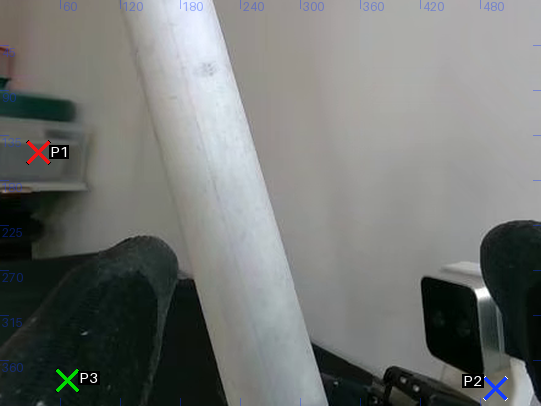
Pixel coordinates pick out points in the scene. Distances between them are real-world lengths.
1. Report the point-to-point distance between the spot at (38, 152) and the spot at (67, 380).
approx. 1138 mm
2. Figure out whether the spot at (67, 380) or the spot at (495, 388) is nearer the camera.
the spot at (67, 380)
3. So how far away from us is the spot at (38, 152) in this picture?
approx. 1092 mm
